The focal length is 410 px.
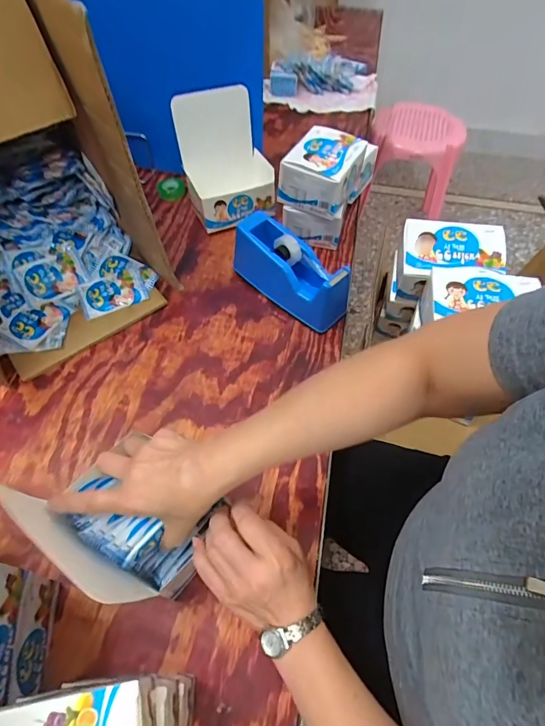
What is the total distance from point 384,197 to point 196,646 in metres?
2.09

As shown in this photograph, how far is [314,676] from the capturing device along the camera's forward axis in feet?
1.03

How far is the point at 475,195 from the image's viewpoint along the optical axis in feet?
6.53

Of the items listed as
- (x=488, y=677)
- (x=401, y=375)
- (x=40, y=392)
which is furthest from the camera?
(x=40, y=392)

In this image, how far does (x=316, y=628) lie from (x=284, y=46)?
162.4 centimetres

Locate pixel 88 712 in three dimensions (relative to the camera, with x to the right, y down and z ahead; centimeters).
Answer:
(-10.2, 19.5, 22.5)

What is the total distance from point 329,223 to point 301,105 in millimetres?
704

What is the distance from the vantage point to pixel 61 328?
25.17 inches

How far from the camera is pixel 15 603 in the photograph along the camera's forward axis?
14.06 inches

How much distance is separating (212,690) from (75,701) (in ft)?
0.73

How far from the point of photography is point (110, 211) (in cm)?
69.2

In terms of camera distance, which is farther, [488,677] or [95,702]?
[95,702]

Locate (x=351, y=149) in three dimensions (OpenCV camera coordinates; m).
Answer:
(0.137, -0.371, 0.703)

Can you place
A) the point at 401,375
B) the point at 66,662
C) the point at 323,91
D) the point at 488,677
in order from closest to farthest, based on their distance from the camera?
1. the point at 488,677
2. the point at 401,375
3. the point at 66,662
4. the point at 323,91

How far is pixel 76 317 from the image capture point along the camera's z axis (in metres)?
0.66

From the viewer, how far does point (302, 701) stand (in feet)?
1.03

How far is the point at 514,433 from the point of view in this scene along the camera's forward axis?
0.786ft

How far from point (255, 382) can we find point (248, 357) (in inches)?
1.86

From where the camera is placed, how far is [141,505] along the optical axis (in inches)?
14.07

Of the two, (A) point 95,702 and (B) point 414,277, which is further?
(B) point 414,277

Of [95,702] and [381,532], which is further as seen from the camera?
[381,532]

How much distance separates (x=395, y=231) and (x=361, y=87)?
73.8 centimetres

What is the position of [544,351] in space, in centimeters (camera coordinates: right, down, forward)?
(16.1, -0.7, 24.0)
